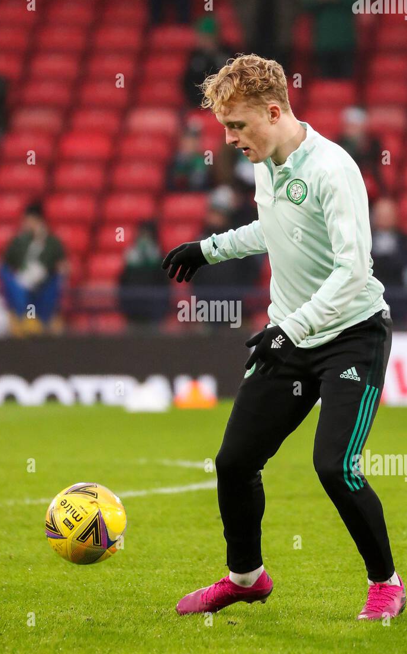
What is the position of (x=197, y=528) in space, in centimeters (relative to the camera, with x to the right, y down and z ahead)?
(-4, 118, 711)

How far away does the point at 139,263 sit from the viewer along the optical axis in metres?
15.2

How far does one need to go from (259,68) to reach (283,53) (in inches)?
532

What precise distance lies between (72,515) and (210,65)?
12.6m

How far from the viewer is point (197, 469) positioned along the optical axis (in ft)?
30.6

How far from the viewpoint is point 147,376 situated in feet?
46.7

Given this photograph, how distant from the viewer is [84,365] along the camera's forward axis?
14.3 m

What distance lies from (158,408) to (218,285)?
5.62ft

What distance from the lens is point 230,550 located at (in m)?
5.19

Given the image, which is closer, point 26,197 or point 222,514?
point 222,514

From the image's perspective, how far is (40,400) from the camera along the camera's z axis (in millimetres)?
14314

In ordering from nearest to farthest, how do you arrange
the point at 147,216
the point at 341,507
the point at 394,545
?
the point at 341,507
the point at 394,545
the point at 147,216

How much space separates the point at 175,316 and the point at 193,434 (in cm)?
331

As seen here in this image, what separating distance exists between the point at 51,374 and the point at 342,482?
9822 millimetres

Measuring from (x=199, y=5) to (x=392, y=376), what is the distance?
9470mm

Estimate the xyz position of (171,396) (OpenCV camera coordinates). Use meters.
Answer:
(-0.37, 0.81, 14.21)

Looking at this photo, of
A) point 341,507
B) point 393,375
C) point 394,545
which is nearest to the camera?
point 341,507

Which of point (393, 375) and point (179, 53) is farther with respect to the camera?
point (179, 53)

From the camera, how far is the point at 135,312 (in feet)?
48.5

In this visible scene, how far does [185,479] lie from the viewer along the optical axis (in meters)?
8.83

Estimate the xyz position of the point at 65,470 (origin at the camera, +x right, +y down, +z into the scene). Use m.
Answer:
(-1.03, 1.07, 9.05)

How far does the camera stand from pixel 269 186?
4884 mm
